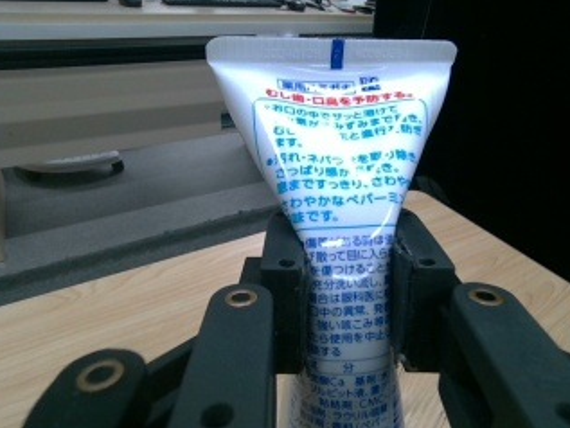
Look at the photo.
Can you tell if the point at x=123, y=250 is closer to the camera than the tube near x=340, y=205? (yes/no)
no

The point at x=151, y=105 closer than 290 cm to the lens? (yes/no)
yes

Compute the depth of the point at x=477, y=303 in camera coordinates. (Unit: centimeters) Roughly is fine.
Looks like 7 cm.

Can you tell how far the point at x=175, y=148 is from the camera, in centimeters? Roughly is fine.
It's about 212 cm away.

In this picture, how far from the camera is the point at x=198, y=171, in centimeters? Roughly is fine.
191 cm.

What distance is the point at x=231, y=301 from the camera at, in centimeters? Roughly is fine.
The camera is 7 cm from the point at x=231, y=301.

